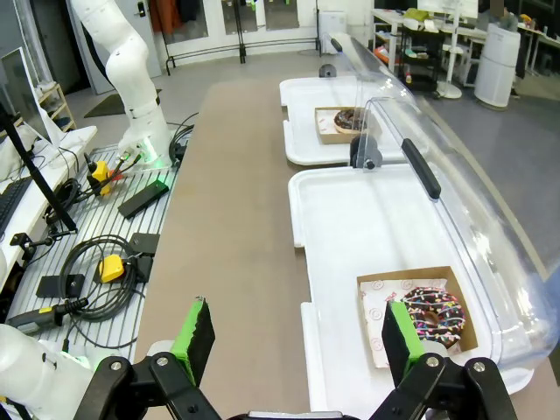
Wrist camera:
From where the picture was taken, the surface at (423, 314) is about 35.8 cm away.
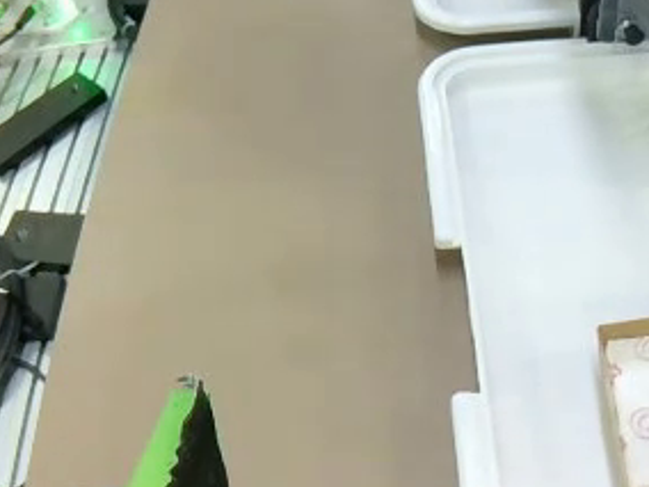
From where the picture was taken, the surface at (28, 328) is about 69.2 cm away.
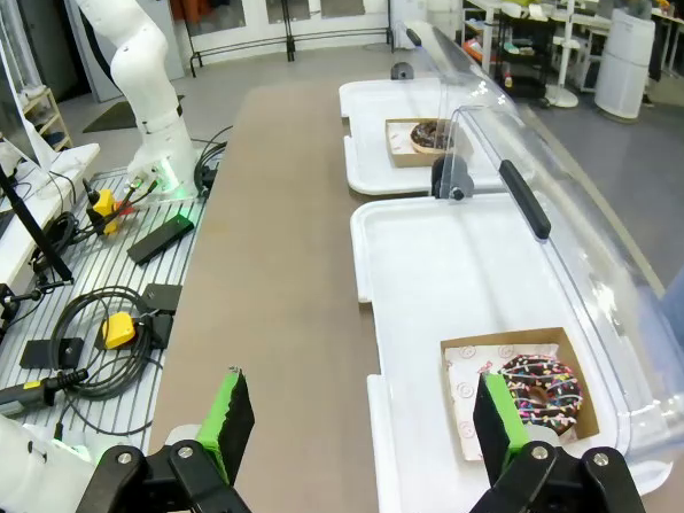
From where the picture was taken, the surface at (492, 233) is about 56.5 cm away.
